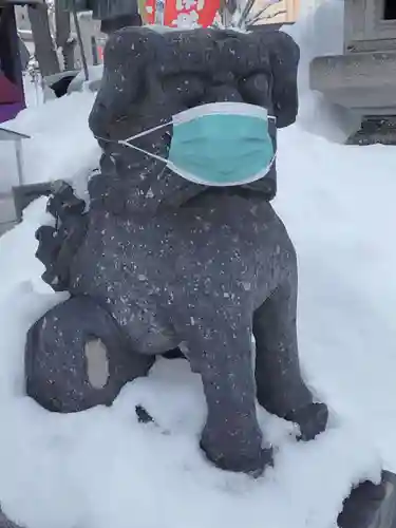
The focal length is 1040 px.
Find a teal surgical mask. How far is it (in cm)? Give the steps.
Position in the image: (218, 144)
Edge pixels: (119, 143), (271, 143)
Size in pixels = 271 - 119 = 152 px
Actual size ≈ 21.0 cm
Distance = focal length × actual size / size in pixels = 1040 × 21.0 / 152 = 143.7 cm
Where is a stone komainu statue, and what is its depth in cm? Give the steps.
Position in the image: (177, 243)
Edge pixels: (181, 31), (209, 458)
Size in pixels = √((209 - 181)² + (458 - 31)²) = 428 px
Actual size ≈ 61.8 cm
Distance = focal length × actual size / size in pixels = 1040 × 61.8 / 428 = 150.2 cm
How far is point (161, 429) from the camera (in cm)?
155.3
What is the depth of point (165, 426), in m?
1.561
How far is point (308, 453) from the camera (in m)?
1.572
